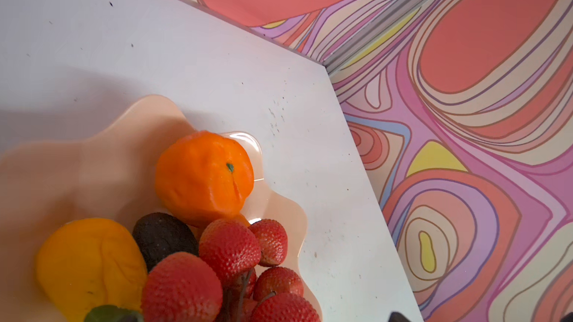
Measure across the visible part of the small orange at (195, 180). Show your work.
Real size ≈ 7.5 cm
Edge pixels: (157, 194), (250, 162)
Size in the image = √((250 - 157)² + (194 - 162)²) = 98 px
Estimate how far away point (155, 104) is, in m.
0.189
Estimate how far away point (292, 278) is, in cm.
16.5
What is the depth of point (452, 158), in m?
0.550
